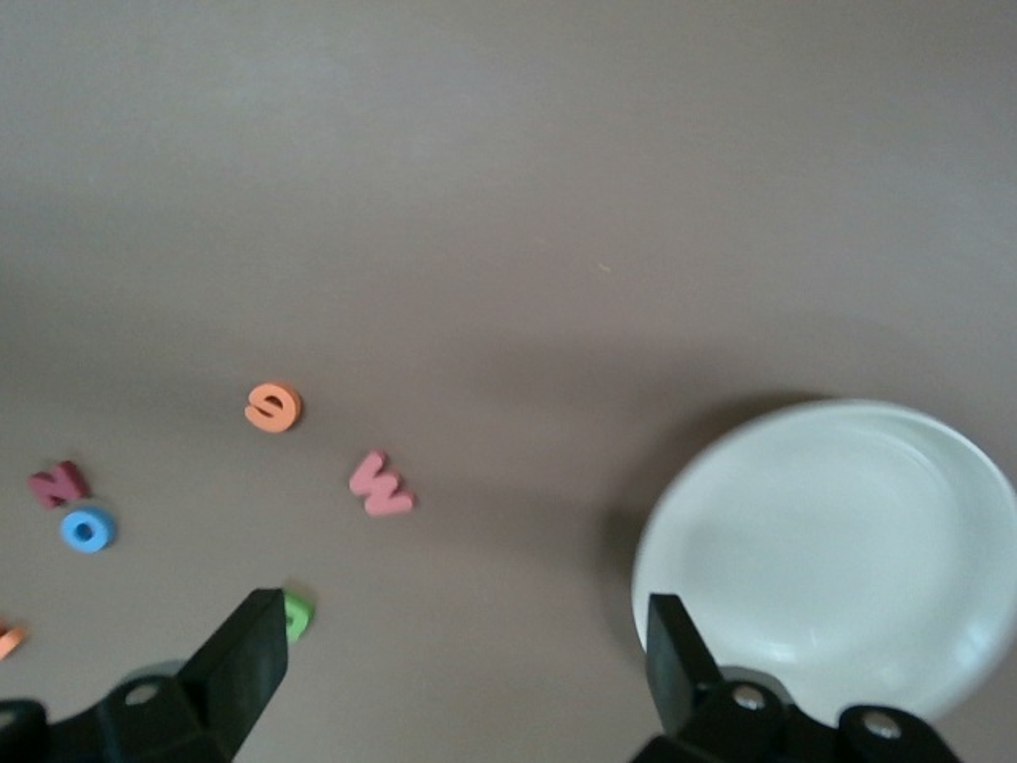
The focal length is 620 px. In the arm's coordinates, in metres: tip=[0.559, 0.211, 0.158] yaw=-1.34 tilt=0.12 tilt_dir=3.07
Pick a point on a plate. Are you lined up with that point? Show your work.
Plate: at (835, 544)
Where the gripper would land: (499, 426)
Error right in the picture ≈ 0.180 m
Error up in the picture ≈ -0.067 m
Picture right, in the arm's axes = (cos(yaw), sin(yaw)) = (cos(-1.34), sin(-1.34)) = (0.229, -0.973)
Picture up, in the arm's axes = (-sin(yaw), cos(yaw)) = (0.973, 0.229)
Move = error right × picture right + error up × picture up = 0.180 × (0.229, -0.973) + (-0.067) × (0.973, 0.229) = (-0.024, -0.190) m
New position = tip + move = (0.559, 0.211) + (-0.024, -0.190) = (0.535, 0.021) m
Length of the move = √((-0.024)² + (-0.190)²) = 0.192 m
Lined up (within 0.02 m)? 0.192 ≥ 0.02, so no
